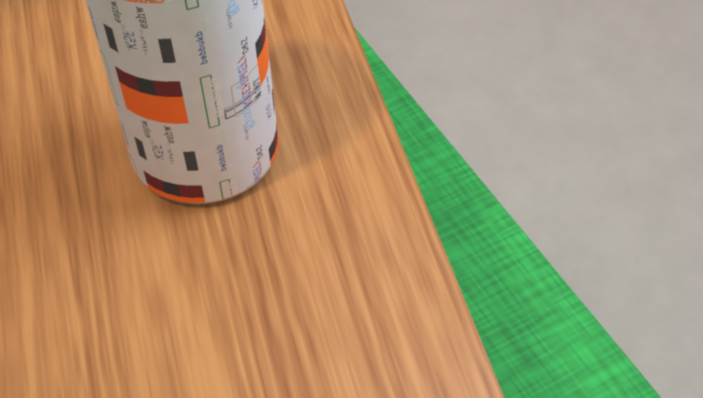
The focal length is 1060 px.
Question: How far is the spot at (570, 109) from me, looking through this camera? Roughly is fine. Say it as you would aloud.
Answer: one hundred seventy-six centimetres

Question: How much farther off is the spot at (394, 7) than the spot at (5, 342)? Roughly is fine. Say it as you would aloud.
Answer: one hundred fifty-one centimetres

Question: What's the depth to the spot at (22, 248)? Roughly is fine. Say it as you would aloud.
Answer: forty-five centimetres

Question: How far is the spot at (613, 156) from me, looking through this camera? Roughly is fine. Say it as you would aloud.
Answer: one hundred seventy centimetres

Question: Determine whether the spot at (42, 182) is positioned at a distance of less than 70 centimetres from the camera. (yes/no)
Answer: yes

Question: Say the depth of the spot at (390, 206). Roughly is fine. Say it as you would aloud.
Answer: forty-six centimetres

